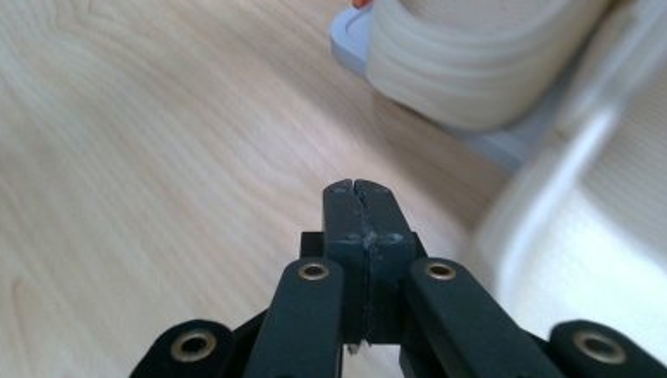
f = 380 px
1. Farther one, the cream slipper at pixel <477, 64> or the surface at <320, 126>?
the surface at <320, 126>
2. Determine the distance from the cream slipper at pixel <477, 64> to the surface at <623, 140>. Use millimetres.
roughly 84 millimetres
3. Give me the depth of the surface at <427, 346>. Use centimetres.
roughly 7.0 centimetres
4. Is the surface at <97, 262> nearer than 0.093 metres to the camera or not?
no
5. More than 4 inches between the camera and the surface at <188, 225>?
yes
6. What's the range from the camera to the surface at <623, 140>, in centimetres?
roughly 16.9 centimetres
